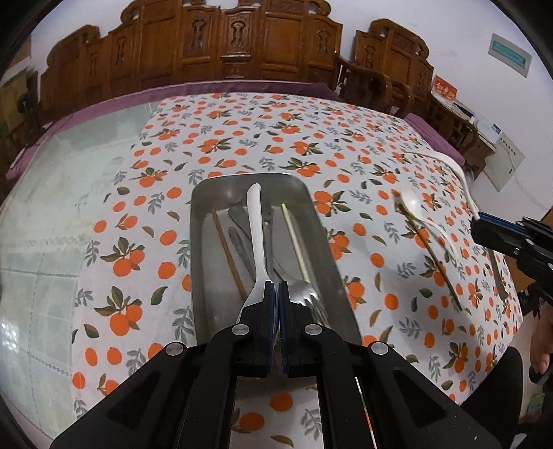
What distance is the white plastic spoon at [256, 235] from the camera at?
5.8 inches
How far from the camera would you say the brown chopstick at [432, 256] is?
10.5 inches
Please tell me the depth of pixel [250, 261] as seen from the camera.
8.9 inches
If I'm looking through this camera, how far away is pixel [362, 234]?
10.7 inches
